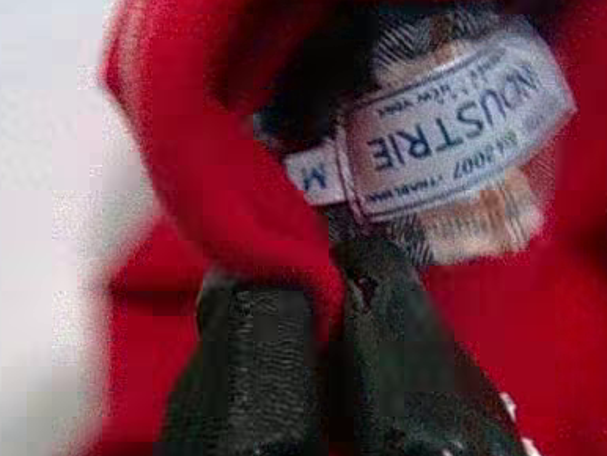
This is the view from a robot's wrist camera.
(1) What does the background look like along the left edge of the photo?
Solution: It is a plain, pale whitish-grey area with no clear detail.
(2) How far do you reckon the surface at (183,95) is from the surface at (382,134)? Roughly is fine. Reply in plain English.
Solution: Straight line: 38 mm.
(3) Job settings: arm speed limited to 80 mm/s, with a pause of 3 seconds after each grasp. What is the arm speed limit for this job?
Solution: 80 mm/s
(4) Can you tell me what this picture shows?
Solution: Two dark gripper fingers are in front of bright red fabric that has a sewn-in tag reading "INDUSTRIE" upside down and a small tab marked M.
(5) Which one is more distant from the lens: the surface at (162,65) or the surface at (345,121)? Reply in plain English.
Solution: It would be the surface at (345,121).
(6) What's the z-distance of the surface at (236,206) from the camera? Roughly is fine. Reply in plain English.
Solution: It's about 73 mm away.
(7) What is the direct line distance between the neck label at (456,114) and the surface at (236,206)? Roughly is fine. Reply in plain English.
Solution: My estimate is 40 mm.
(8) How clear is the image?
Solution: It is soft and grainy, with blurry edges and visible compression blockiness.
